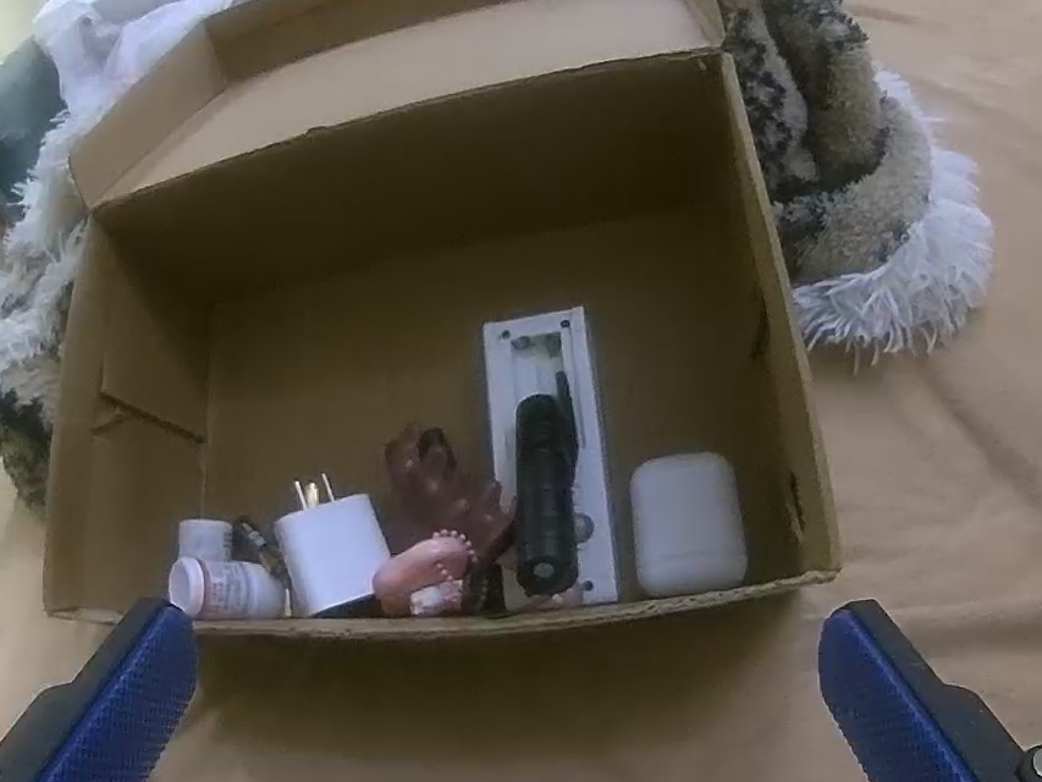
quick one: x, y, z of the black flashlight from the camera in inches? axes x right, y down, z forward.
Answer:
[0.4, 1.3, 10.1]
position of the white charger plug wrt camera, x right, y down, z forward, units inches?
Answer:
[-2.9, 2.4, 11.5]
